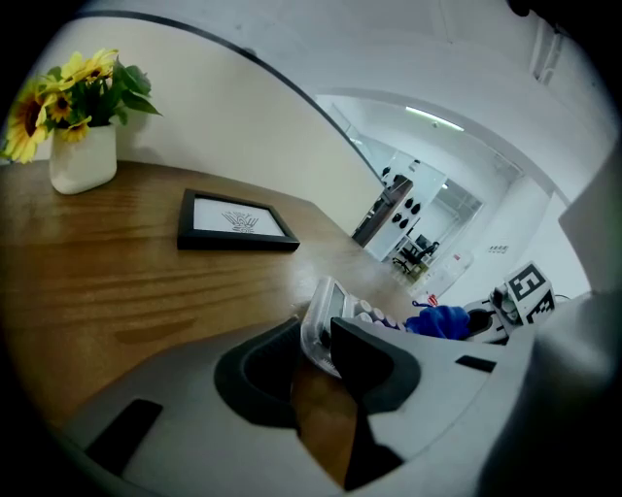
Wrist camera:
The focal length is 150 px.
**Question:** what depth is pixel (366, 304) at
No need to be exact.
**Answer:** approx. 6 inches

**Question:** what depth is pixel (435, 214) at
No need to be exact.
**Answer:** approx. 110 inches

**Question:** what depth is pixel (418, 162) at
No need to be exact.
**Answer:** approx. 97 inches

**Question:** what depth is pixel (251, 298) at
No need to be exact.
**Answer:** approx. 5 inches

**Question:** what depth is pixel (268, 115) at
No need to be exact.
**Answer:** approx. 10 inches

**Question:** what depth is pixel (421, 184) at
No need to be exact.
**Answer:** approx. 98 inches

